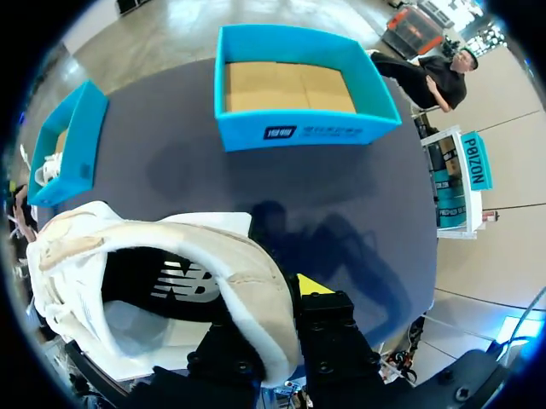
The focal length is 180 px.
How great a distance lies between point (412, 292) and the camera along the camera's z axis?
17.88 inches

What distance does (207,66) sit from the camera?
35.3 cm

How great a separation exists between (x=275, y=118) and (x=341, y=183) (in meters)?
0.232

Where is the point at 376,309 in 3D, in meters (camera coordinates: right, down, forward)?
(0.268, 0.293, 0.415)

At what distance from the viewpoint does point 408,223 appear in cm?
45.6

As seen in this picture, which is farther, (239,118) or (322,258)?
(322,258)

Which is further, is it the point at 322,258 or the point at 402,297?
the point at 402,297

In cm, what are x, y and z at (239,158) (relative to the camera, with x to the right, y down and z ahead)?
(-9.6, -10.9, 36.2)

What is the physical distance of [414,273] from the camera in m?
0.458

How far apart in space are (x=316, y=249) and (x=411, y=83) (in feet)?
4.698

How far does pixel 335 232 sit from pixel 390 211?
0.188 metres

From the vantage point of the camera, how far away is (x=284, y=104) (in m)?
0.385

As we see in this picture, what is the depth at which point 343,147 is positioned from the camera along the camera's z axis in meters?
0.418

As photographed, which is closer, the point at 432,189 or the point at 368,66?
the point at 368,66

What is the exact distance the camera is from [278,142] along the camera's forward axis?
35.9 centimetres

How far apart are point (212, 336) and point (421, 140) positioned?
66.33 inches

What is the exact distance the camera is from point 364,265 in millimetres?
412

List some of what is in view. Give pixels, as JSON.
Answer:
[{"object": "shoe", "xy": [170, 273]}]
